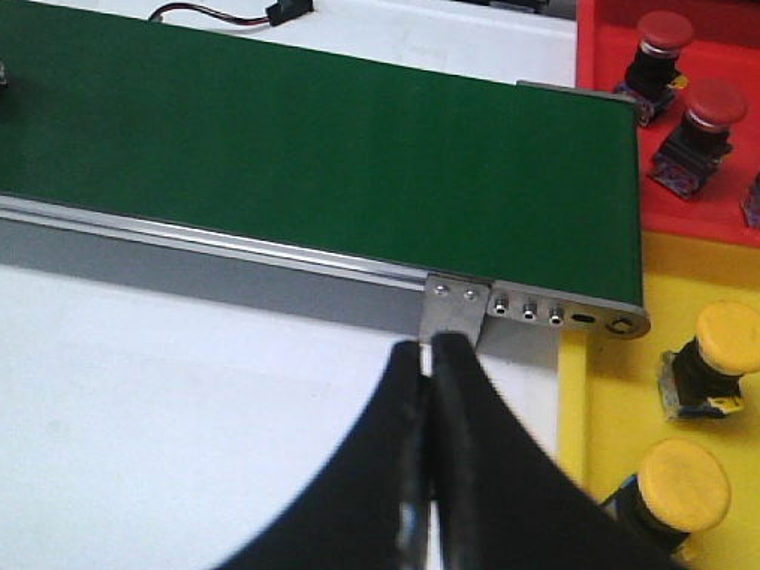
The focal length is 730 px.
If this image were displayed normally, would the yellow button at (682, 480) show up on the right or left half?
right

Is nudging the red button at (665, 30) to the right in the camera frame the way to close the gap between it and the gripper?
no

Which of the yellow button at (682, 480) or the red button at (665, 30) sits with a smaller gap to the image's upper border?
the red button

